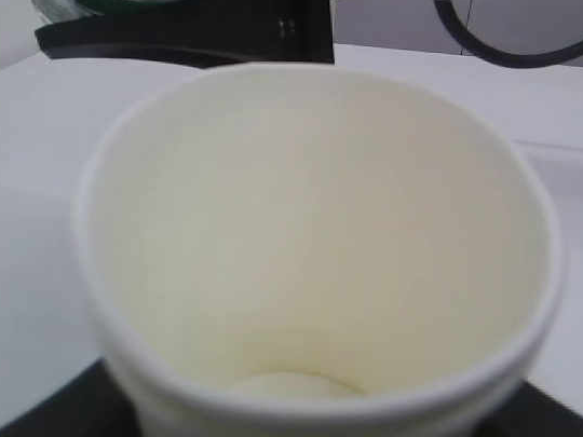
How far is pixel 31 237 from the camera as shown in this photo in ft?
0.947

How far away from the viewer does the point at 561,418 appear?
7.6 centimetres

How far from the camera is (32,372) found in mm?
215

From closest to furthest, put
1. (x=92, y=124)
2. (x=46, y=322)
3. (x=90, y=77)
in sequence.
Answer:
(x=46, y=322), (x=92, y=124), (x=90, y=77)

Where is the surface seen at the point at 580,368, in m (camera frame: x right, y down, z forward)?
(0.117, 0.061, 0.220)

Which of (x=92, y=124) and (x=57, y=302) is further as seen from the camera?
(x=92, y=124)

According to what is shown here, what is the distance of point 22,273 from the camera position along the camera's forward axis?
26.5 cm

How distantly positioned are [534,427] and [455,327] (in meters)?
0.025

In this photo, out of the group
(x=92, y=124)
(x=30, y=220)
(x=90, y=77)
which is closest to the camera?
(x=30, y=220)

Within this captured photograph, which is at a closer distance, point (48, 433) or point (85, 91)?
point (48, 433)

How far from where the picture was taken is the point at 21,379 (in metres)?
0.213

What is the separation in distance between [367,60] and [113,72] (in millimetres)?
249

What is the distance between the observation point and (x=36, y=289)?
255 mm

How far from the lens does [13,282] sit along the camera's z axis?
25.9 cm

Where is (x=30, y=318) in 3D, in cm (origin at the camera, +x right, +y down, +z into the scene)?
(-11.7, 4.5, 24.0)

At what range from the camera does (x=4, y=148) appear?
372 mm

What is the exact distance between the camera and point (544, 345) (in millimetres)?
229

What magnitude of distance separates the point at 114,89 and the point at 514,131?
333mm

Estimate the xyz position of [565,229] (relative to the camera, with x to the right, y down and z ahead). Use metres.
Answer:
(0.152, 0.006, 0.300)

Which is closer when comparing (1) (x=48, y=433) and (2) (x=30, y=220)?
(1) (x=48, y=433)

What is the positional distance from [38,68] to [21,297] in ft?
1.096

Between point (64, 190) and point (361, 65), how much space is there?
0.321 metres

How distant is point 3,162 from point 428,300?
33.7 centimetres
